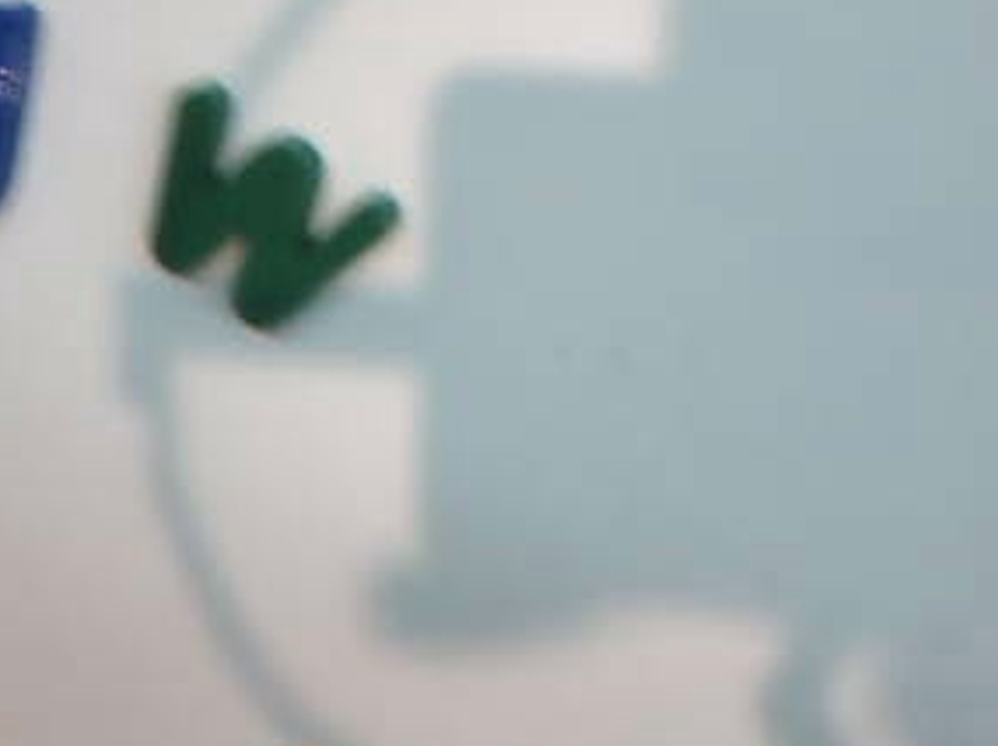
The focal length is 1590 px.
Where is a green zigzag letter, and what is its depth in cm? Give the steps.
Position in the image: (257, 204)
Edges: (170, 162), (337, 272)
Size in the image = sqrt((337 - 170)^2 + (272 - 162)^2) = 200 px
True size ≈ 2.6 cm
Distance from the camera = focal length * true size / size in the image = 1590 * 2.6 / 200 = 20.7 cm
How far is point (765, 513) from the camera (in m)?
0.21
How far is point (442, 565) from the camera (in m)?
0.21
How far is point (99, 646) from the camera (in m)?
0.23
